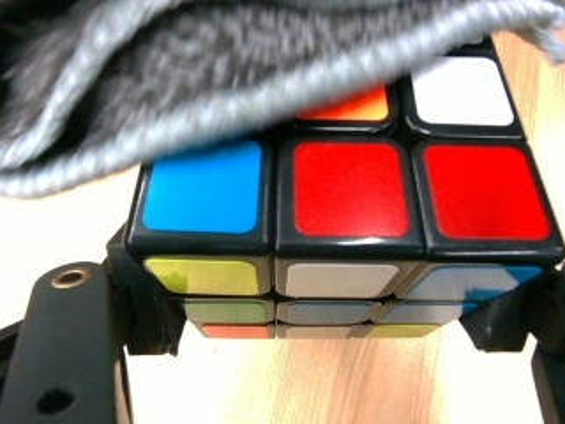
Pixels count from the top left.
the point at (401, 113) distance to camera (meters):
0.072
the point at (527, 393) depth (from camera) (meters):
0.136
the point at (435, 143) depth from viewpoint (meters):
0.068
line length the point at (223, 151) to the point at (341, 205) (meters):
0.022
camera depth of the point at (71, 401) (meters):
0.049
